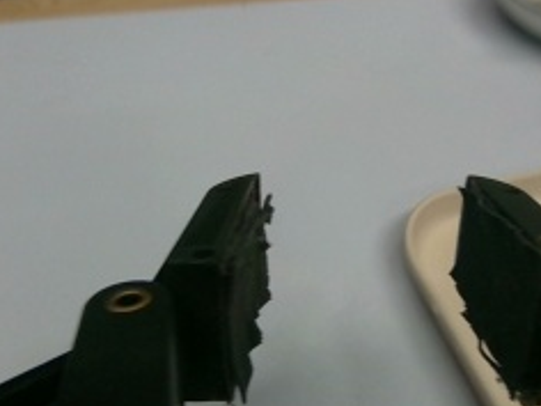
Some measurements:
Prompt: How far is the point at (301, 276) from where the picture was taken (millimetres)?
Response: 203

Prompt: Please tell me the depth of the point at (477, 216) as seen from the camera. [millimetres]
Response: 92

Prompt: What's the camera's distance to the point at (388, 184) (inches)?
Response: 9.5

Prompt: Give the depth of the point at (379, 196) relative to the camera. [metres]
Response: 0.236

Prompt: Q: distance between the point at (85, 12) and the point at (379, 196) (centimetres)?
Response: 29.6

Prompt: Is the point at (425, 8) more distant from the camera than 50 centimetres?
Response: no

